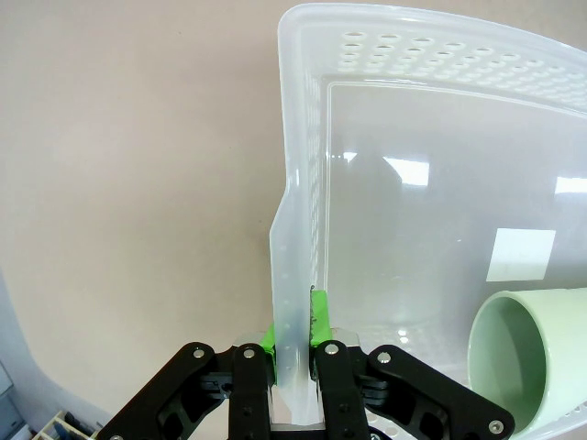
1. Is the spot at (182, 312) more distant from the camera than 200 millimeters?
Yes.
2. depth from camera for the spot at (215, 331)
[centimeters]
26.8 centimeters.
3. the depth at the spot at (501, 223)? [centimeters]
20.0 centimeters.
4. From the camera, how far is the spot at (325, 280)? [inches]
9.1 inches.
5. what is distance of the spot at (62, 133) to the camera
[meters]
0.245 meters.
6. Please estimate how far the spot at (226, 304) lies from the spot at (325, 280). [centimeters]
8.4 centimeters.
